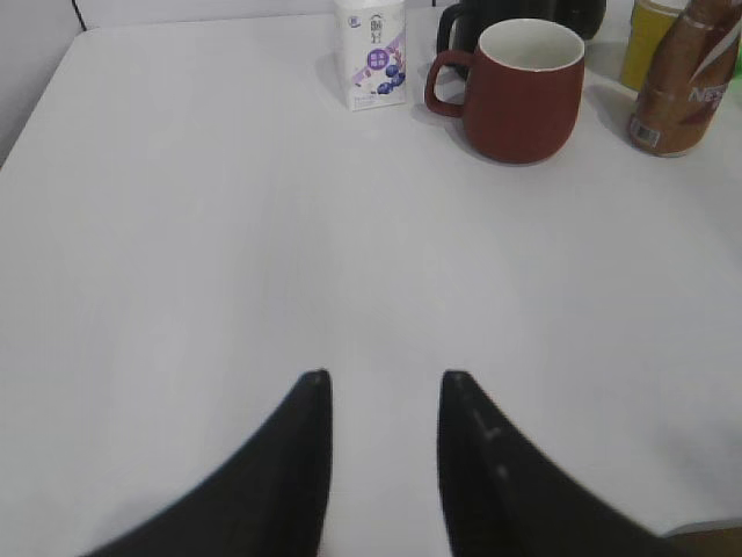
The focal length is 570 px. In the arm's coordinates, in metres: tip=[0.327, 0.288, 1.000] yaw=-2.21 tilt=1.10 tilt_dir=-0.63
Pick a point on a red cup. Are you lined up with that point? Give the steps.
Red cup: at (518, 110)
Where the gripper would land if lowered straight down: below the picture
Error right in the picture ~ 0.099 m
Error up in the picture ~ 0.299 m
Picture right, in the arm's axes = (cos(yaw), sin(yaw)) = (cos(-2.21), sin(-2.21)) = (-0.597, -0.803)
Picture up, in the arm's axes = (-sin(yaw), cos(yaw)) = (0.803, -0.597)
Move = error right * picture right + error up * picture up = 0.099 * (-0.597, -0.803) + 0.299 * (0.803, -0.597) = (0.181, -0.258) m
New position = tip + move = (0.327, 0.288) + (0.181, -0.258) = (0.508, 0.030) m
Distance to move = sqrt(0.181**2 + (-0.258)**2) = 0.315 m
Lined up (within 0.02 m)? 0.315 >= 0.02, so no
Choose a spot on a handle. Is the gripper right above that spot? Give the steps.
Handle: at (449, 57)
Where the gripper would land if lowered straight down: below the picture
Error right in the picture ~ 0.055 m
Error up in the picture ~ 0.366 m
Picture right, in the arm's axes = (cos(yaw), sin(yaw)) = (cos(-2.21), sin(-2.21)) = (-0.597, -0.803)
Picture up, in the arm's axes = (-sin(yaw), cos(yaw)) = (0.803, -0.597)
Move = error right * picture right + error up * picture up = 0.055 * (-0.597, -0.803) + 0.366 * (0.803, -0.597) = (0.261, -0.263) m
New position = tip + move = (0.327, 0.288) + (0.261, -0.263) = (0.588, 0.025) m
Distance to move = sqrt(0.261**2 + (-0.263)**2) = 0.371 m
Lined up (within 0.02 m)? 0.371 >= 0.02, so no
